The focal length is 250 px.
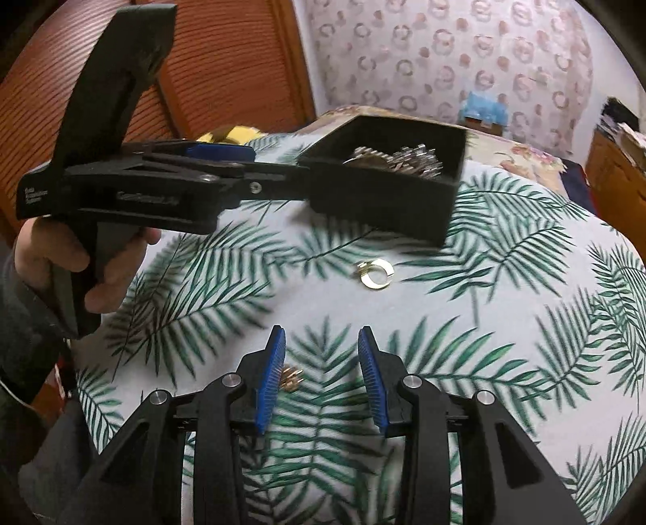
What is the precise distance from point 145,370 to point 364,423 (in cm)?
16.9

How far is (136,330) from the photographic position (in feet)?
0.59

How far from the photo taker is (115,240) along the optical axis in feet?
0.35

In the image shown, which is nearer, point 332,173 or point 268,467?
point 268,467

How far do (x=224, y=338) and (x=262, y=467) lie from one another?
0.09m

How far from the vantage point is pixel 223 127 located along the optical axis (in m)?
0.64

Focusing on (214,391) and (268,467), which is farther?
(268,467)

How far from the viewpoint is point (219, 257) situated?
0.707 ft

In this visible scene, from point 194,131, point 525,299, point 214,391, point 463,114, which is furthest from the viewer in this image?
point 463,114

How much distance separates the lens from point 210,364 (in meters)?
0.15

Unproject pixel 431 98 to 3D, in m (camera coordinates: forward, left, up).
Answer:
(1.458, -0.864, 1.367)

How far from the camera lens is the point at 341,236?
203 mm

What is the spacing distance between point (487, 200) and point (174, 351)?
0.31 meters

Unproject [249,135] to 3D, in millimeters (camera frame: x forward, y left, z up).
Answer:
(661, 222, 423)

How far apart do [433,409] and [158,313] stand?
0.720ft

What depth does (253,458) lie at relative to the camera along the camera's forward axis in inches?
4.24

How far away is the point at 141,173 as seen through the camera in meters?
0.07

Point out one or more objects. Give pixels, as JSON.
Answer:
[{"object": "gold ring", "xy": [376, 276]}]
